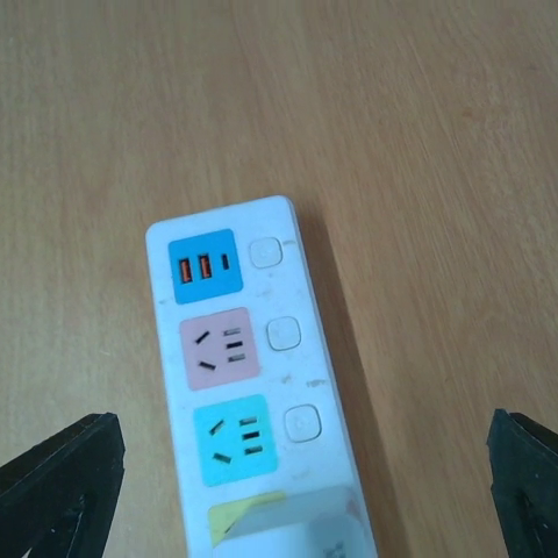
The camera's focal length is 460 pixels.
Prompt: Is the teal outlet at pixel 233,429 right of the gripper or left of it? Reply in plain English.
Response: My answer: left.

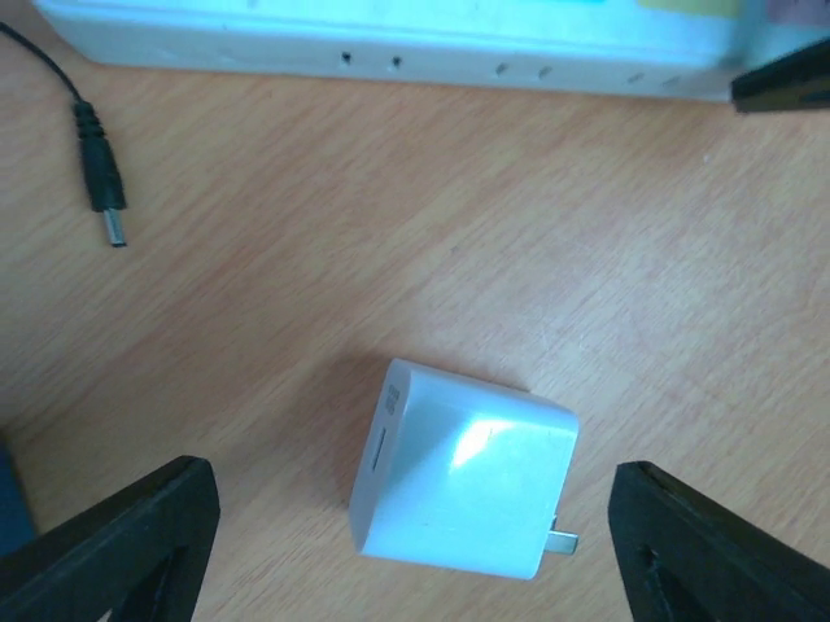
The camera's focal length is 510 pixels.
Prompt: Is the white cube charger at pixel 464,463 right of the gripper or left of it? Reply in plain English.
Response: My answer: right.

